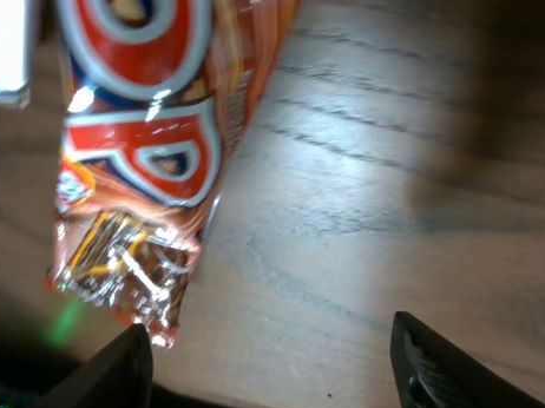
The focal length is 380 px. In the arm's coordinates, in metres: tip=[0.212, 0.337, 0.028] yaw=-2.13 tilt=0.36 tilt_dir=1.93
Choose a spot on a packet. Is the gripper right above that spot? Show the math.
Packet: pixel (169, 59)
Going straight down, the gripper lands at: (290, 237)
Error right in the image ≈ -0.018 m
Error up in the image ≈ 0.065 m
Image right, in the arm's axes = (cos(yaw), sin(yaw)) = (cos(-2.13), sin(-2.13)) = (-0.531, -0.848)
Image up, in the arm's axes = (-sin(yaw), cos(yaw)) = (0.848, -0.531)
Move = error right * image right + error up * image up = -0.018 * (-0.531, -0.848) + 0.065 * (0.848, -0.531) = (0.065, -0.019) m
Target = tip + move = (0.212, 0.337) + (0.065, -0.019) = (0.277, 0.318) m
Length of the move = sqrt(0.065^2 + (-0.019)^2) = 0.068 m
Lined up (within 0.02 m)? 0.068 >= 0.02, so no
